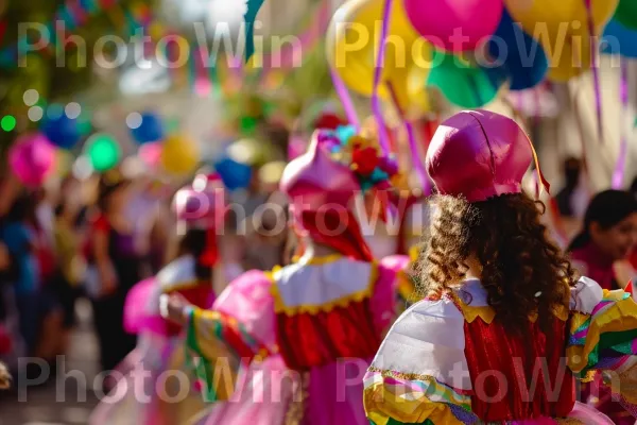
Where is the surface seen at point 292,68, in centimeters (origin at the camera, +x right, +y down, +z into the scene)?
(-48, -266, 3179)

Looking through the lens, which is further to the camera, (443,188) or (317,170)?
(317,170)

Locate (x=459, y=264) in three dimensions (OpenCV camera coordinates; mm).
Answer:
(339, 124, 4149)

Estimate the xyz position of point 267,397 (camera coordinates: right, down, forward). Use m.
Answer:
(-0.19, 0.68, 6.29)

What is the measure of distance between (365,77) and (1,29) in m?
15.3

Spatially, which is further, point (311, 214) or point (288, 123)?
point (288, 123)

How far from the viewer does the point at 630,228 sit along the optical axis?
6.16 meters

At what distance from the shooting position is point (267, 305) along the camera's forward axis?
6.16 metres

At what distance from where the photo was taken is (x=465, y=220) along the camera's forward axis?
4161 millimetres

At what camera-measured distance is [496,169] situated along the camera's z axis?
4.14 m

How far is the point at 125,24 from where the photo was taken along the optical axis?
2710 cm

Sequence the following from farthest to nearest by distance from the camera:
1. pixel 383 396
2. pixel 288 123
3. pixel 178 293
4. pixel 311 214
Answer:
1. pixel 288 123
2. pixel 178 293
3. pixel 311 214
4. pixel 383 396

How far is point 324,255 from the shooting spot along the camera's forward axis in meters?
6.23

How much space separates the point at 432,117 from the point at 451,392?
5.69 metres

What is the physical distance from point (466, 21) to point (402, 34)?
48 centimetres

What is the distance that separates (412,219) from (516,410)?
5.01 meters

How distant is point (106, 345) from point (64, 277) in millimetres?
1525

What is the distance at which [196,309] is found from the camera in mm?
6274

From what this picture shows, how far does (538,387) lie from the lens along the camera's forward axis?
4085 millimetres

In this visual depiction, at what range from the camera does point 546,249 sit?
4.16 m

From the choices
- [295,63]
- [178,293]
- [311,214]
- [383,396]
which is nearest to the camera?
[383,396]

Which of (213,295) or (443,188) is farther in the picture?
(213,295)

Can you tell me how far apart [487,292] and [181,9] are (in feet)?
94.6
